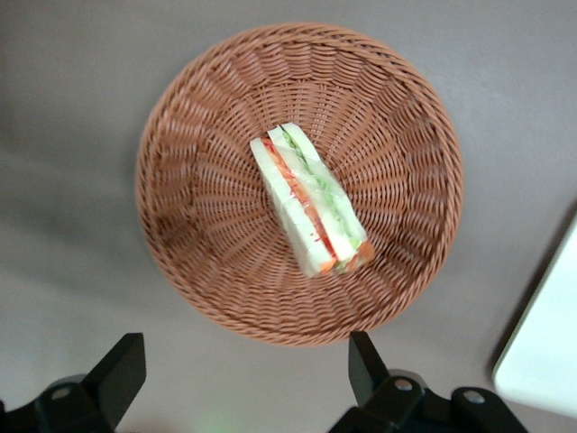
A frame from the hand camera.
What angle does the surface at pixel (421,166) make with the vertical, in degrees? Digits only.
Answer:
27
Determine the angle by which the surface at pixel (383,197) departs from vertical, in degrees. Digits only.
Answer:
87
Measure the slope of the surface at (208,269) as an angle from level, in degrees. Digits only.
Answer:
63
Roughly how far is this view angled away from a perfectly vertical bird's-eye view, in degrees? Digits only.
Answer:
16
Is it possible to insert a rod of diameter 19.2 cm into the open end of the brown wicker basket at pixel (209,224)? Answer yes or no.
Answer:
Yes.
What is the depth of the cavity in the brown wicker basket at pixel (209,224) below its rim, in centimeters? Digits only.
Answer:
4.5
